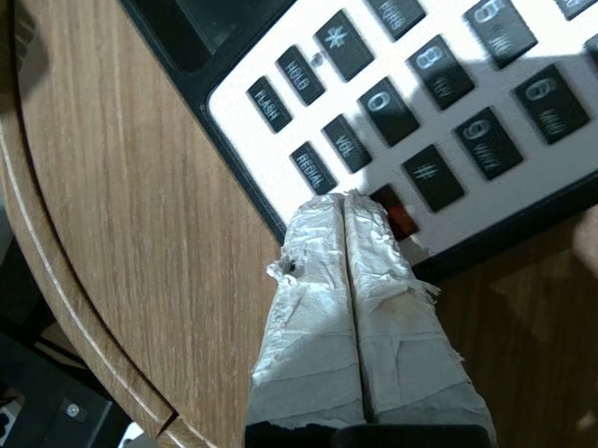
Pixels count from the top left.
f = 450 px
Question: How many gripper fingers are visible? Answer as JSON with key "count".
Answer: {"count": 2}

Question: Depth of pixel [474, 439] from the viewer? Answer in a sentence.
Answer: In this image, the depth of pixel [474, 439] is roughly 6.4 centimetres.

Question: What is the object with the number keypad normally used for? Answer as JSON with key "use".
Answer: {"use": "making phone calls"}

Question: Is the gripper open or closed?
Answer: The gripper is closed.

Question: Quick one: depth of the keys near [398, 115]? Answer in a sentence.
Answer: The distance from the camera to the keys near [398, 115] is 10.9 centimetres.

